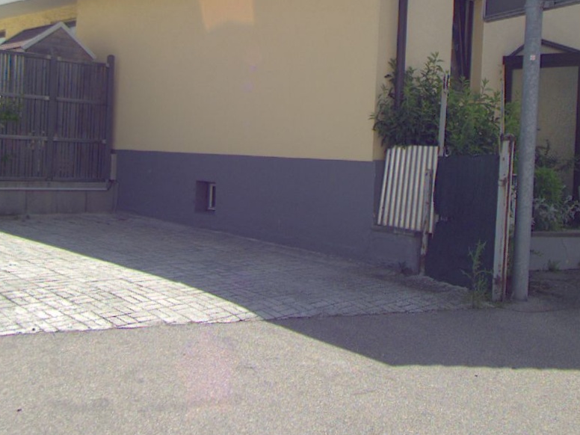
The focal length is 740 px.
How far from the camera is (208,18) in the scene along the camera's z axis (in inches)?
391

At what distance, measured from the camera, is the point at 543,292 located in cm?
731

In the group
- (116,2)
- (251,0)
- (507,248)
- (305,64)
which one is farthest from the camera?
(116,2)

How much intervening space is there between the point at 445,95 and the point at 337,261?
83.3 inches

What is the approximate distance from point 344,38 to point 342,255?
7.85 ft

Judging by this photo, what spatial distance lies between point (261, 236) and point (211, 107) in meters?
1.91

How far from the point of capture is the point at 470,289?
7032mm

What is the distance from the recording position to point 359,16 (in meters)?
8.23

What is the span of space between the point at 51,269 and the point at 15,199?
4310mm

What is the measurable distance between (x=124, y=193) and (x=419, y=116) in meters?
5.20

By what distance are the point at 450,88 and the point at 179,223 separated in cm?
410

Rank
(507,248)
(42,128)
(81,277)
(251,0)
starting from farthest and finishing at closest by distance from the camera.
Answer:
(42,128) → (251,0) → (507,248) → (81,277)

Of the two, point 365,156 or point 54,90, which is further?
point 54,90

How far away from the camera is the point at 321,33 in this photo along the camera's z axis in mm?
8581

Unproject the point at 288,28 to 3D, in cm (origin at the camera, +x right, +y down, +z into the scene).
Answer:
(-2, -223, 893)

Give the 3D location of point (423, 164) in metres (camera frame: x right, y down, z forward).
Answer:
(1.38, -0.53, 7.77)

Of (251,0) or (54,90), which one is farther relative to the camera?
(54,90)

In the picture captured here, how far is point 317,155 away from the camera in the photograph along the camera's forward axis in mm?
8707

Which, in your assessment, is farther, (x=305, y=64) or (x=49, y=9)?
(x=49, y=9)

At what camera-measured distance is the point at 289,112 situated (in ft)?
29.5

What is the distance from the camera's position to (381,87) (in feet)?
27.2

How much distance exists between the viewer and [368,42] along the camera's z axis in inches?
322

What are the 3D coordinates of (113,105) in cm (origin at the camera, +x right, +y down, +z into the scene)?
(-282, -171, 1149)
